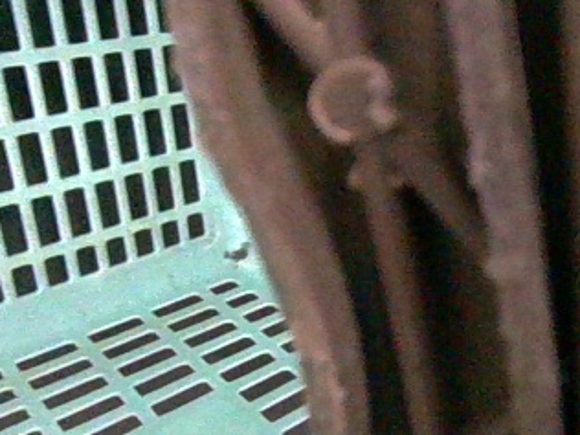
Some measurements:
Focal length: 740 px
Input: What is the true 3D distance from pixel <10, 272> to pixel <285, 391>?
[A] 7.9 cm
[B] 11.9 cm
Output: [B]
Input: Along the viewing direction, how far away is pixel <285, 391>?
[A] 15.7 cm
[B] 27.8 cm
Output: [B]
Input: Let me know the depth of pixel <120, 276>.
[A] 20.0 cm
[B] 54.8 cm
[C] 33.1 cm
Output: [C]
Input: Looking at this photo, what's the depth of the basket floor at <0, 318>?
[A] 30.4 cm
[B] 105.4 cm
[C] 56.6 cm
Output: [A]
